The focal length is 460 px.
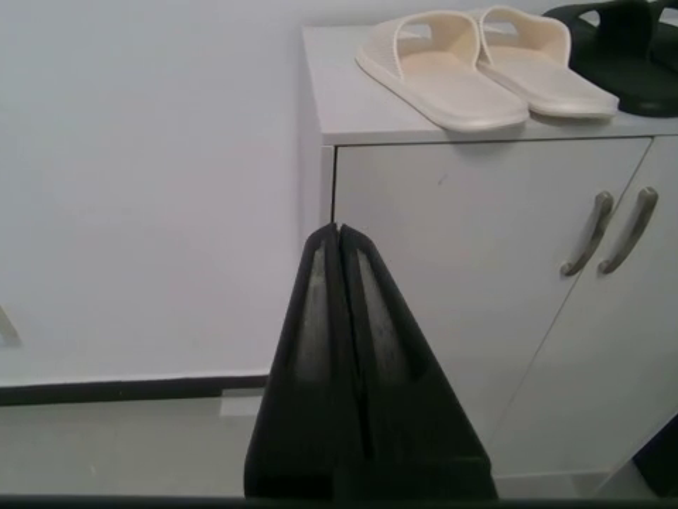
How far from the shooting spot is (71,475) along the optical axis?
727 millimetres

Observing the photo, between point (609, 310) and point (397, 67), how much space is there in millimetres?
302

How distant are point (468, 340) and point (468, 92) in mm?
234

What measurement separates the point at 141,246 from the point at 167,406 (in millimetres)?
370

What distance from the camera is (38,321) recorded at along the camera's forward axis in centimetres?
67.6

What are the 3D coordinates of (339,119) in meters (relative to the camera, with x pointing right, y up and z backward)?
(0.000, 0.084, -0.287)

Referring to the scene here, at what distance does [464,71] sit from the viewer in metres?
0.330

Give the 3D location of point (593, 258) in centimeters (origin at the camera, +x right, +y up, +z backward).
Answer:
(20.7, -0.3, -39.1)

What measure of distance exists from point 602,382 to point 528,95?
37.3cm

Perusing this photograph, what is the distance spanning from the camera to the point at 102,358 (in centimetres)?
75.4

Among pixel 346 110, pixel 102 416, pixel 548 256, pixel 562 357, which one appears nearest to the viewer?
pixel 346 110

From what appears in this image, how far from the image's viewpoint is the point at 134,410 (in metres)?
0.814

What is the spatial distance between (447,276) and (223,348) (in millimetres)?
513

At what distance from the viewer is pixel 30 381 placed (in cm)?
76.5

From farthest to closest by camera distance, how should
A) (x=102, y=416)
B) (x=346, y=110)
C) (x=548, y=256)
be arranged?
(x=102, y=416) > (x=548, y=256) > (x=346, y=110)

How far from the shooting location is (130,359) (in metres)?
0.763

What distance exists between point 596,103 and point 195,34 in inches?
14.66

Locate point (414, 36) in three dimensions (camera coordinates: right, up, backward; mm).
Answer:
(54, 158, -337)

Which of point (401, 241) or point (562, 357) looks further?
point (562, 357)

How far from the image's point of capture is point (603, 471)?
0.704 m

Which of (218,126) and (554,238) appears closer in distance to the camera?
(554,238)

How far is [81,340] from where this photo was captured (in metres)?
0.715

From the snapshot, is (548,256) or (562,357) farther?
(562,357)
